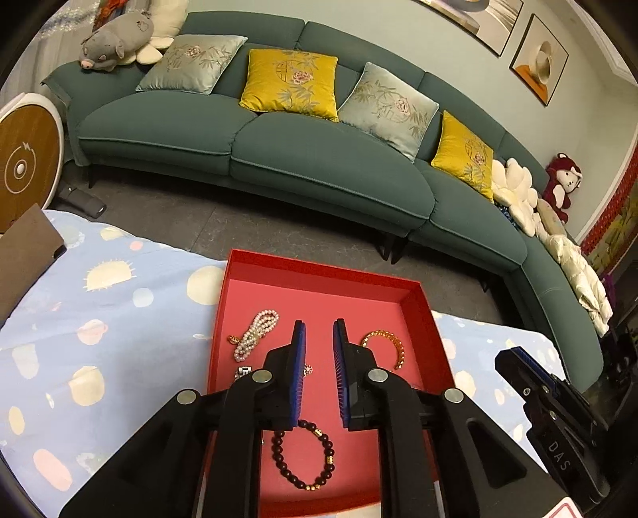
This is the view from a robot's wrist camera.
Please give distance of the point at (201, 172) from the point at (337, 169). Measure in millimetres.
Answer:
443 mm
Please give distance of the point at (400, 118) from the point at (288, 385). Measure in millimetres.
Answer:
1159 mm
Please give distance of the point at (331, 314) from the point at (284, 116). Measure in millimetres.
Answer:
819 mm
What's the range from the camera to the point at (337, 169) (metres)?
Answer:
0.712 m
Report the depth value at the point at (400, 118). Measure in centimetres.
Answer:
92.0 cm
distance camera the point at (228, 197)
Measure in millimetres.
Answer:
996 mm
